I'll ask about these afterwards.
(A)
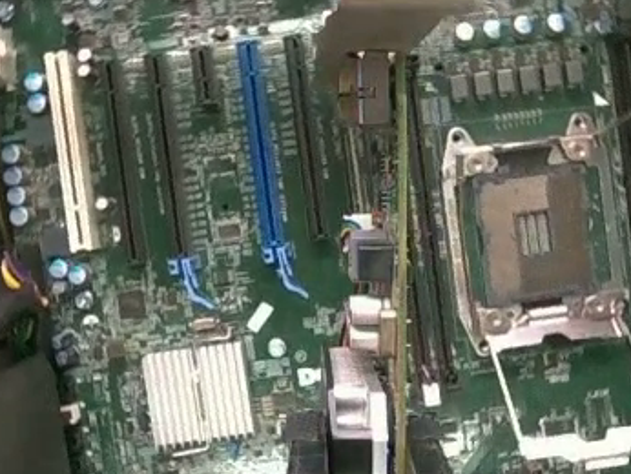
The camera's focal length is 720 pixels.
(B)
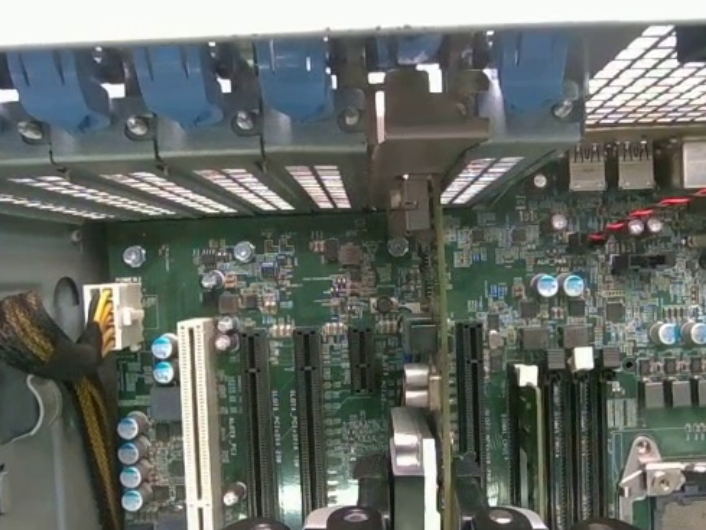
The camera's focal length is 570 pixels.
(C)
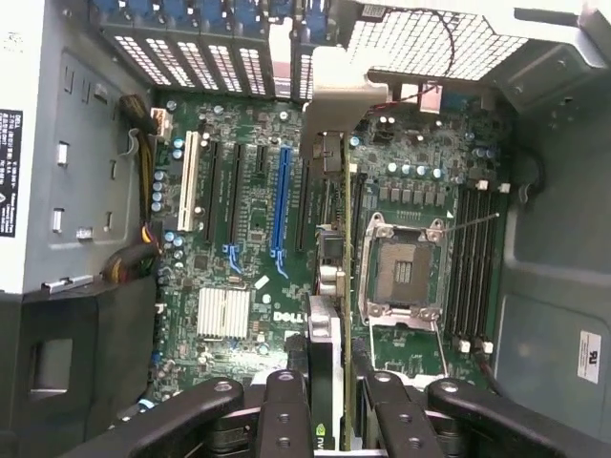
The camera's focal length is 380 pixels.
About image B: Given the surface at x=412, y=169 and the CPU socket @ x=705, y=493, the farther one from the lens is the CPU socket @ x=705, y=493.
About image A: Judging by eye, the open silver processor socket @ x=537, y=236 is 0.32 m from the camera.
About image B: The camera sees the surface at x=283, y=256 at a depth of 0.22 m.
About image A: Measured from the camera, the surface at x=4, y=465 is 0.25 m away.
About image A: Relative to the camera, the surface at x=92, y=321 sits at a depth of 0.32 m.
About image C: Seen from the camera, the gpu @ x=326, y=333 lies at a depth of 0.13 m.
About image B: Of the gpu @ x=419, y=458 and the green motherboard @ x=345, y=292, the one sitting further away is the green motherboard.
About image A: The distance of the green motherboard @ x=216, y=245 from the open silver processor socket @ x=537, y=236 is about 0.14 m.
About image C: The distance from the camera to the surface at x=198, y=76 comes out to 0.30 m.
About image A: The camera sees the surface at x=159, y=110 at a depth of 0.31 m.
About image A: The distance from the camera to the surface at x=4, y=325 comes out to 0.26 m.
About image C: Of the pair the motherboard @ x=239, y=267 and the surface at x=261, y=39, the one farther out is the motherboard @ x=239, y=267.
